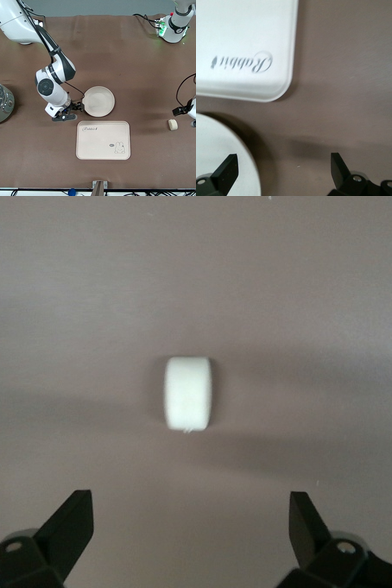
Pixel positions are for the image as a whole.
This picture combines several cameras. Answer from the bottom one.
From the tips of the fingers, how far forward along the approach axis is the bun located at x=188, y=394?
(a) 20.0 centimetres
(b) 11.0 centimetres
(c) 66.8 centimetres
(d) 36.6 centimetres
b
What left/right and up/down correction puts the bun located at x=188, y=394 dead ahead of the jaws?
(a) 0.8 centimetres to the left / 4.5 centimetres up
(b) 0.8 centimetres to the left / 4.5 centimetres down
a
